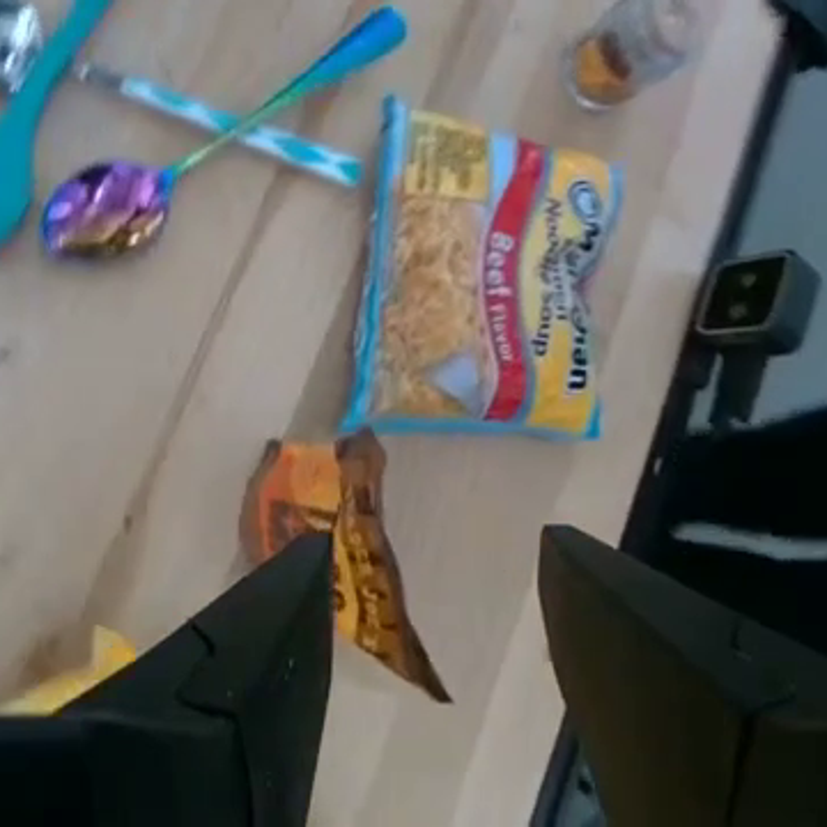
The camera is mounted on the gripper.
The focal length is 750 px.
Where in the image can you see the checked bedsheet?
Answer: not in the image
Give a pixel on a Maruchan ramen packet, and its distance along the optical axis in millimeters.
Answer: (483, 274), 301 millimetres
